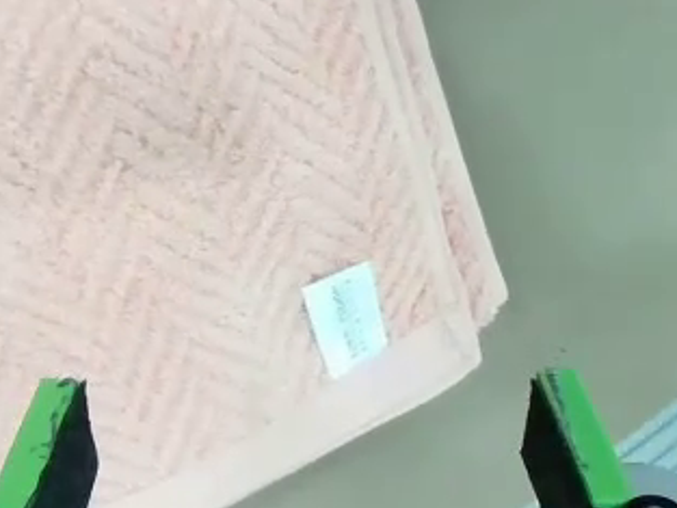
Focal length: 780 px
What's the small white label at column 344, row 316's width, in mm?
27mm

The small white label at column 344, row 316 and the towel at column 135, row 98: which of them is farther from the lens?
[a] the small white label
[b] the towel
[a]

